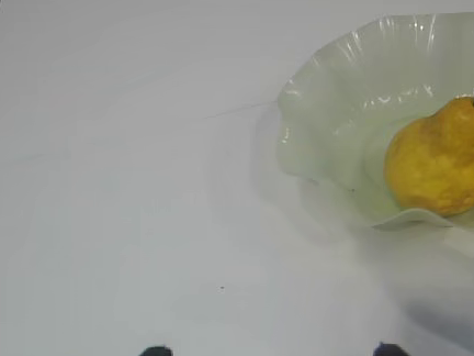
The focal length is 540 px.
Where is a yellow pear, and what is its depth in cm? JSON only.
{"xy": [441, 160], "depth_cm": 34.4}
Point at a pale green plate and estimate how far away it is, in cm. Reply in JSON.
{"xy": [393, 71], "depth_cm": 45.8}
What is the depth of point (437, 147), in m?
0.342
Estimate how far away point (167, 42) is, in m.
0.586
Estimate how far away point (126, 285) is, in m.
0.408
